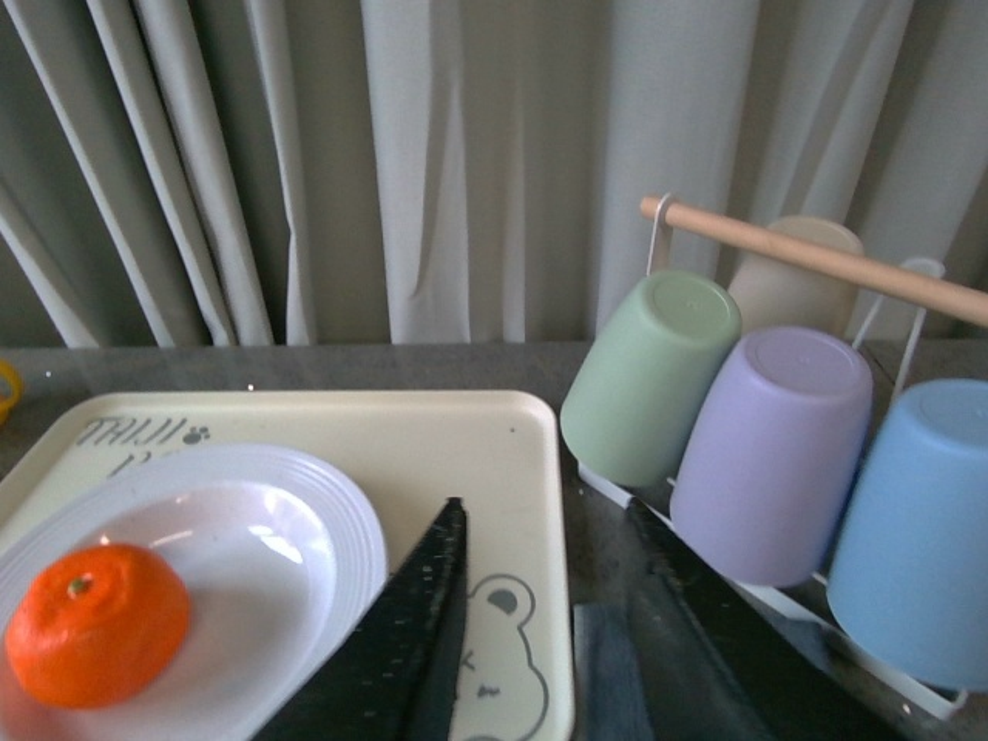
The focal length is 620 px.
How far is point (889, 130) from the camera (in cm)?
42.4
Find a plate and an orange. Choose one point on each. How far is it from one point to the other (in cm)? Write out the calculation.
Plate: at (272, 539), depth ≈ 37.4 cm
Orange: at (98, 625), depth ≈ 26.7 cm
Offset across the image ≈ 4.0 cm
Depth offset = 37.4 - 26.7 = 10.7 cm
Total distance = sqrt(offset across the image^2 + depth offset^2) = sqrt(4.0^2 + 10.7^2) = 11.4 cm
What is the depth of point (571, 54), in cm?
41.6
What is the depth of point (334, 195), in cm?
47.8
